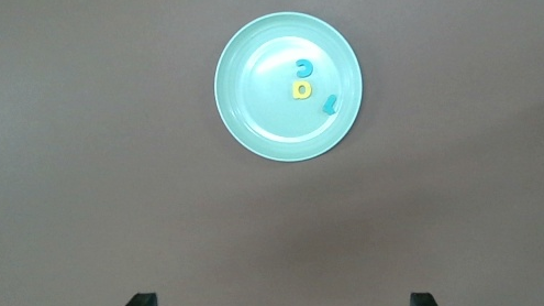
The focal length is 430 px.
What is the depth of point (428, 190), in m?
0.60
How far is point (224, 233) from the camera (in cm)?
62.3
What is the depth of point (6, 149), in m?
0.61
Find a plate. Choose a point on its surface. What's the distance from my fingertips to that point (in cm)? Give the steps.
Where the fingertips would meet: pixel (285, 302), depth ≈ 16.4 cm
Plate: pixel (288, 84), depth ≈ 58.5 cm
Ahead = object depth - fingertip depth = 58.5 - 16.4 = 42.1 cm
Right of the fingertips ≈ -2.2 cm
Down from the fingertips ≈ -14.0 cm
Straight-line distance = √(ahead² + right² + down²) = √(42.1² + (-2.2)² + (-14.0)²) = 44.4 cm
